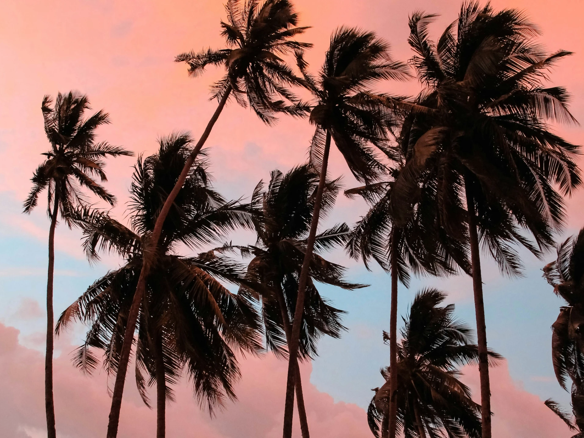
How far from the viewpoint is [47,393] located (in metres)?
18.7

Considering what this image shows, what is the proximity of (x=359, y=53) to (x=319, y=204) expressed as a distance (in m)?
4.88

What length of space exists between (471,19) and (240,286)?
9.92 meters

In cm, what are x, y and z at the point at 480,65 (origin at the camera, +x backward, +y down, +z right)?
(-1604, -396, 487)

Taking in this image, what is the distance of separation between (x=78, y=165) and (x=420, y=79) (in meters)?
11.7

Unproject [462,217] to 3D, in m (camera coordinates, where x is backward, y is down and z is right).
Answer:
(-17.34, -0.03, 4.76)

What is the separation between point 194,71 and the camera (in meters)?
19.3

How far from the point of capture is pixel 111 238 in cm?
1661

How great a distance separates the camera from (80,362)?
16912mm

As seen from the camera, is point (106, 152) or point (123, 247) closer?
point (123, 247)

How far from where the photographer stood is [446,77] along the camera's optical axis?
58.8 feet

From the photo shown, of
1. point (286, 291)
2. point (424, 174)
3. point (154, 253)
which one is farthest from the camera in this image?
point (286, 291)

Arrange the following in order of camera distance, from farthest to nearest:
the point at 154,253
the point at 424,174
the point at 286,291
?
the point at 286,291, the point at 424,174, the point at 154,253

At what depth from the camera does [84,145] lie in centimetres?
2109

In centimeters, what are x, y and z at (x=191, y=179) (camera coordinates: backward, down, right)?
(-1900, -120, -304)

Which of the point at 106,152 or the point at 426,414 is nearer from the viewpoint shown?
the point at 106,152

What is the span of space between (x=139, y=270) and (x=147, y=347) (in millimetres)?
2120

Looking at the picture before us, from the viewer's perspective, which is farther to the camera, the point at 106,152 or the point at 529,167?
the point at 106,152

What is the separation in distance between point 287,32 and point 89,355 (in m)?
10.7

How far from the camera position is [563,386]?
2969 centimetres

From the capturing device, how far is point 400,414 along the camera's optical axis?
26690 millimetres

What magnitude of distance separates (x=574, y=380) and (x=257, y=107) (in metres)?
21.1

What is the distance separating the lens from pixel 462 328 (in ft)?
89.0
